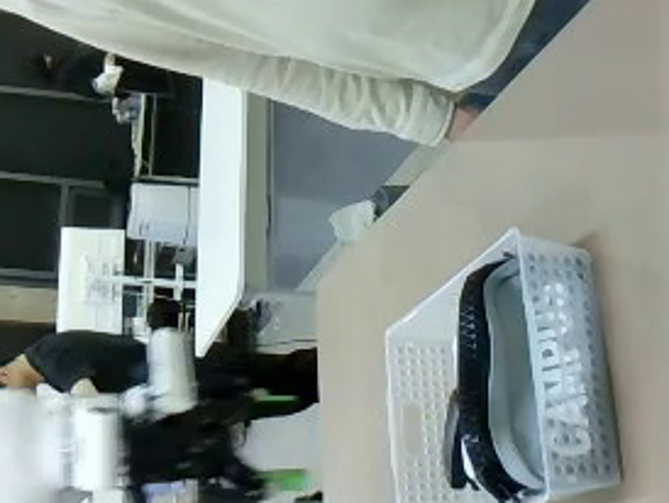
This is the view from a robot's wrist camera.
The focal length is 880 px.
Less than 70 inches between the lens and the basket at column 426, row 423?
yes
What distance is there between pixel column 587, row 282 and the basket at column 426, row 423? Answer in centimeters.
27.4 centimeters
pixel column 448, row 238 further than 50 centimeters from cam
yes
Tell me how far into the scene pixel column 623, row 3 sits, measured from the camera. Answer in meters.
0.669 meters
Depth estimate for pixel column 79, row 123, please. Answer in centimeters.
626.2 centimeters
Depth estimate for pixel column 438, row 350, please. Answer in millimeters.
914 millimeters
